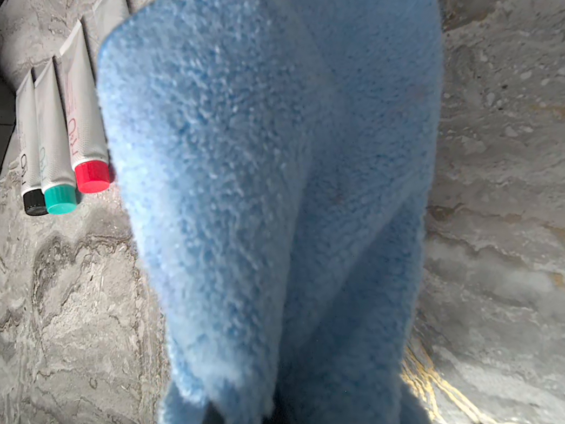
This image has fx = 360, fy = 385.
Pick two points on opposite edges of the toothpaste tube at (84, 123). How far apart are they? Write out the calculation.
Real span ~ 16.6 cm
Opposite edges: (71, 32), (94, 192)
Apparent span = sqrt((94 - 71)**2 + (192 - 32)**2) = 162 px
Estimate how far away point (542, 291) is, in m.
0.162
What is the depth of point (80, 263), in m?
0.383
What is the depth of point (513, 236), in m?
0.168
